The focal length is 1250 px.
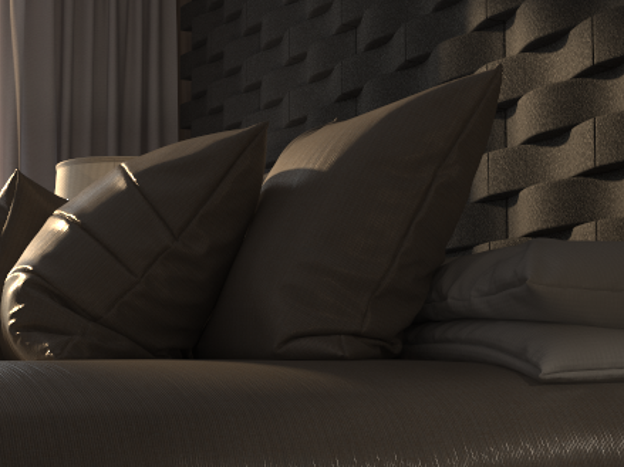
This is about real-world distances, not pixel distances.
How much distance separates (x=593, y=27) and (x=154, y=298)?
1016mm

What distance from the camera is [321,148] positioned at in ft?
6.76

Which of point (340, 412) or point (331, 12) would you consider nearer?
point (340, 412)

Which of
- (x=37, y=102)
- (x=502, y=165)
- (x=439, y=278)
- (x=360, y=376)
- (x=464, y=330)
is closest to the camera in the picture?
(x=360, y=376)

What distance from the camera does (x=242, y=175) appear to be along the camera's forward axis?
2.06 metres

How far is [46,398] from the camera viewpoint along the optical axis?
1416mm

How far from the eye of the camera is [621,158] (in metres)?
2.32

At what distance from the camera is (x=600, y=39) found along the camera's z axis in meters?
2.39

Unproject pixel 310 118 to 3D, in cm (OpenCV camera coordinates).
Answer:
(0, -34, 373)

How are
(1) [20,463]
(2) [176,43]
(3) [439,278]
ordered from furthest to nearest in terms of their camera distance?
(2) [176,43]
(3) [439,278]
(1) [20,463]

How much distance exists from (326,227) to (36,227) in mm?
703

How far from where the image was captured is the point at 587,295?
1.74 m

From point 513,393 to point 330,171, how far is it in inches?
21.5

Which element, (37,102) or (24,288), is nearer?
(24,288)

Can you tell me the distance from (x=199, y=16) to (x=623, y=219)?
283cm

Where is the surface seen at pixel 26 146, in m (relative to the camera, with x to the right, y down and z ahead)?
(-1.08, -0.33, 4.81)

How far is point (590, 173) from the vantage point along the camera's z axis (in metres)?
2.45

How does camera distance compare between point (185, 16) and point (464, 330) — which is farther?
point (185, 16)

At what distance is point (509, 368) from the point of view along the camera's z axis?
1777 millimetres

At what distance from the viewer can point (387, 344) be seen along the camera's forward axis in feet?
6.43

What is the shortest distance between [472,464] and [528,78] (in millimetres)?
1344

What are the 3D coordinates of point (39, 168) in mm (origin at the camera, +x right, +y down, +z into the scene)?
(-1033, -246, 4794)

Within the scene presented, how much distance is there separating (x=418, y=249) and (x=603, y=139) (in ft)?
1.94
